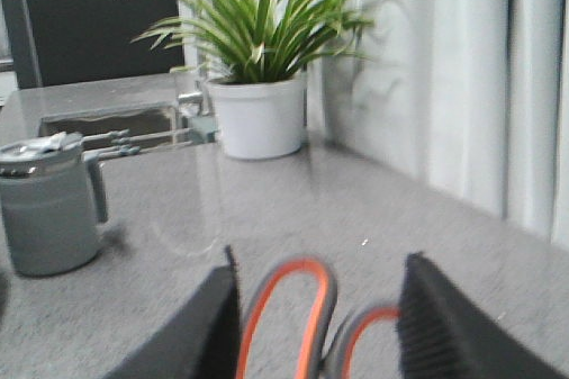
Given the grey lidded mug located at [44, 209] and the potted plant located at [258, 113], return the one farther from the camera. the potted plant
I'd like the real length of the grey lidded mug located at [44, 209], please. about 148 millimeters
